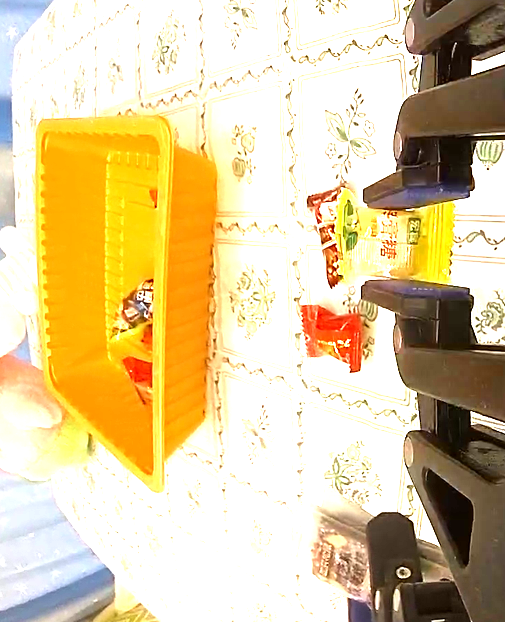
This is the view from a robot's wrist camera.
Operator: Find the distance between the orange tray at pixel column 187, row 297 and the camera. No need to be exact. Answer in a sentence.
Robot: Seen from the camera, the orange tray at pixel column 187, row 297 lies at a depth of 14 inches.
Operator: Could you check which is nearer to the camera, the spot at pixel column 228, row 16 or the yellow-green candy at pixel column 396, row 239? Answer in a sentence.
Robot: Of the spot at pixel column 228, row 16 and the yellow-green candy at pixel column 396, row 239, nearest the camera position is the yellow-green candy at pixel column 396, row 239.
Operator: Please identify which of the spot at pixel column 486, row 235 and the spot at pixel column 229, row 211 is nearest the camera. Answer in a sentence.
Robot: Between the spot at pixel column 229, row 211 and the spot at pixel column 486, row 235, the nearer to the camera turns out to be the spot at pixel column 486, row 235.
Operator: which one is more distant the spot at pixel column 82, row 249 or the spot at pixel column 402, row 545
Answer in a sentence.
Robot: Of the spot at pixel column 82, row 249 and the spot at pixel column 402, row 545, the more distant from the viewpoint is the spot at pixel column 82, row 249.
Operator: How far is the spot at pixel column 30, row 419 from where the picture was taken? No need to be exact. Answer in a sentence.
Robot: The spot at pixel column 30, row 419 is at a depth of 21 inches.
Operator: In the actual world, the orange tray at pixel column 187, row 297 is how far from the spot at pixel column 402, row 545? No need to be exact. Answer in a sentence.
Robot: As the crow flies, the orange tray at pixel column 187, row 297 to the spot at pixel column 402, row 545 is 9 inches.
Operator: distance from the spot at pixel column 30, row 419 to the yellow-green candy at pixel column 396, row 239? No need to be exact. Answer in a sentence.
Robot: As the crow flies, the spot at pixel column 30, row 419 to the yellow-green candy at pixel column 396, row 239 is 20 inches.
